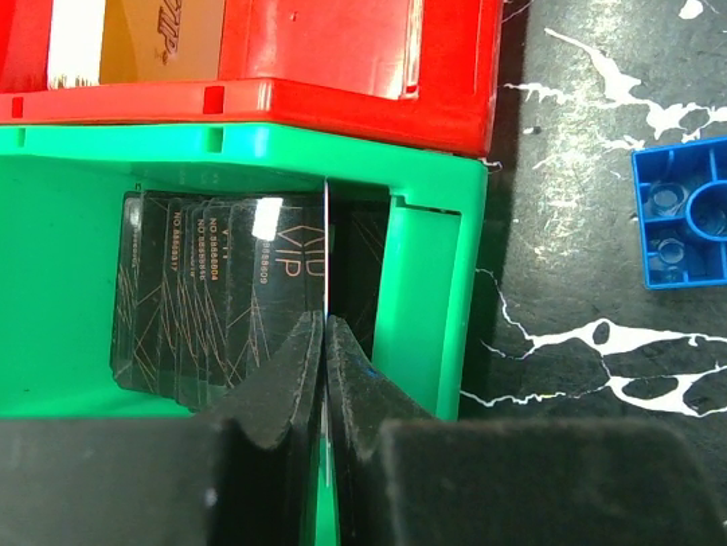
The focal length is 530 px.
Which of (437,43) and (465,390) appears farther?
(465,390)

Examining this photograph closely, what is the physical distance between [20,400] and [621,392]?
0.22 meters

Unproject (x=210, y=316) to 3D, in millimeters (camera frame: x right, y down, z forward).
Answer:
(-63, 18, 214)

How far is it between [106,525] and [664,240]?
14.4 cm

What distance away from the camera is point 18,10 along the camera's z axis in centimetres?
18.7

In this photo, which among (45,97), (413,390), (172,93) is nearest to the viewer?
(413,390)

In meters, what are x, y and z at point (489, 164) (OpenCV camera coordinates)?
(0.043, -0.037, 0.180)

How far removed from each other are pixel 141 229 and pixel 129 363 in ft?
0.20

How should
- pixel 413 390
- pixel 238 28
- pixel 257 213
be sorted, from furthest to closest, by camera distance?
pixel 238 28 → pixel 257 213 → pixel 413 390

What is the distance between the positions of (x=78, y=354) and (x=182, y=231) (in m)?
0.07

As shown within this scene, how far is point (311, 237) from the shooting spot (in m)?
0.19

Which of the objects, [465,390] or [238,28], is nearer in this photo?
[465,390]

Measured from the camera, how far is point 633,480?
0.03m

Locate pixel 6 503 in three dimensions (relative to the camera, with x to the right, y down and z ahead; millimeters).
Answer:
(-21, 13, 29)

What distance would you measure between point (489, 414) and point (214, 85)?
0.14m

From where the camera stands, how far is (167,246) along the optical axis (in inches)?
8.78

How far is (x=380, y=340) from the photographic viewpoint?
0.486ft

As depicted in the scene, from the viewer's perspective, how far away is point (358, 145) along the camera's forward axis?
5.32 inches

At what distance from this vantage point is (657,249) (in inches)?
5.48

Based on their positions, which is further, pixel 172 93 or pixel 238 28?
pixel 238 28

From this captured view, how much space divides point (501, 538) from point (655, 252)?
13.1 centimetres

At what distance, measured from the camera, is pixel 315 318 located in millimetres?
139

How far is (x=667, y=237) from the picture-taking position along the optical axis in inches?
5.42
